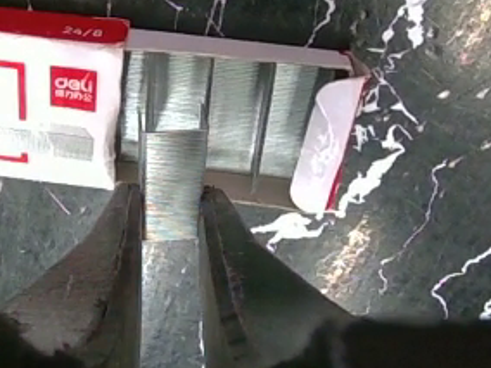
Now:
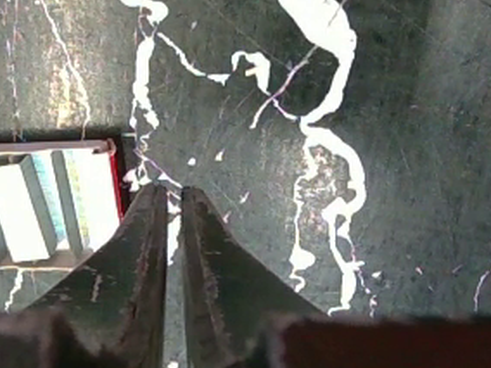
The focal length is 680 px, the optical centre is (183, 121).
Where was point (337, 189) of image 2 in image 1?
out of view
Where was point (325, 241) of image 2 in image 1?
out of view
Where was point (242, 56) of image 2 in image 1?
out of view
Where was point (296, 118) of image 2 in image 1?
out of view
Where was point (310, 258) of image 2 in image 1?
out of view
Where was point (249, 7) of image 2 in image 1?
out of view
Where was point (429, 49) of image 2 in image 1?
out of view
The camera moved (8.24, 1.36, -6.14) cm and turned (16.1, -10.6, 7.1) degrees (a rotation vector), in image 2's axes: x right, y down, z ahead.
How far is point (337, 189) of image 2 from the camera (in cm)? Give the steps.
Same point in image 1: out of view, so can't triangulate
Depth ≈ 18.8 cm
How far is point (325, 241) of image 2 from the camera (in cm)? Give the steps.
Same point in image 1: out of view, so can't triangulate
Depth ≈ 19.5 cm
